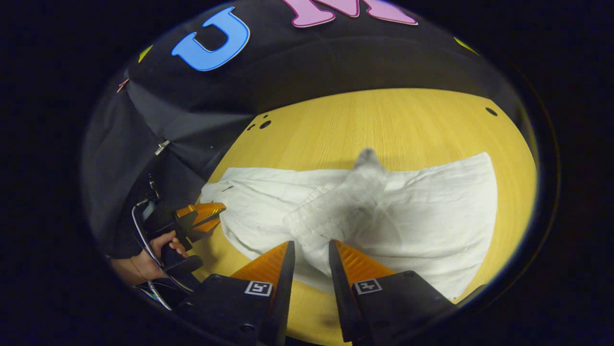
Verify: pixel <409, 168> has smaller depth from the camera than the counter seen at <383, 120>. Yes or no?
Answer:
yes
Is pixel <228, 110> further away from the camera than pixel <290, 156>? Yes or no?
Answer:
yes
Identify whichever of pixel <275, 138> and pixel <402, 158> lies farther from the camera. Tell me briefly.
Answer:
Pixel <275, 138> is more distant.
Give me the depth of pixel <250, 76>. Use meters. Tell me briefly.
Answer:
It's 0.408 m away.
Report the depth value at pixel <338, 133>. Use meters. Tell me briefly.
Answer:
Depth: 0.371 m.
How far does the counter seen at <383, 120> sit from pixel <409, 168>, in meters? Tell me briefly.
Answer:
I get 0.176 m.
